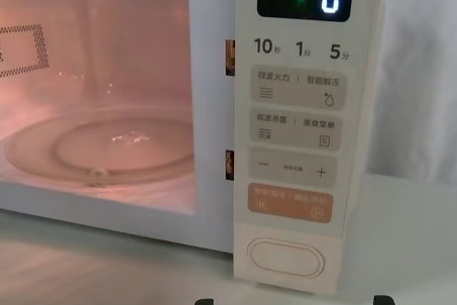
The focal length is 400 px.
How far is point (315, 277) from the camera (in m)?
0.294
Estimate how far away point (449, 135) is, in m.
0.585
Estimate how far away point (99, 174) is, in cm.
38.2
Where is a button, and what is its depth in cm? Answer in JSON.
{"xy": [290, 258], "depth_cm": 29.2}
